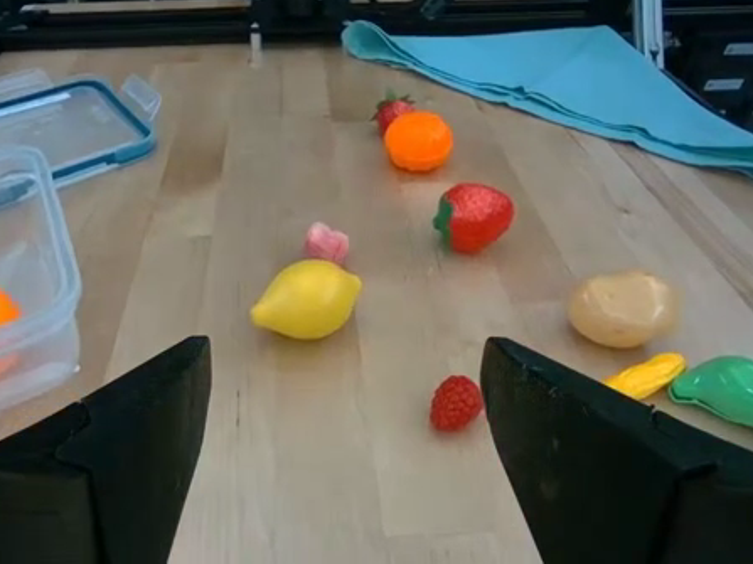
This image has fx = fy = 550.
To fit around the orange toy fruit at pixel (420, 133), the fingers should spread two inches.
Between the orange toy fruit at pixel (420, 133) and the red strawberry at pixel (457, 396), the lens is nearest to the red strawberry.
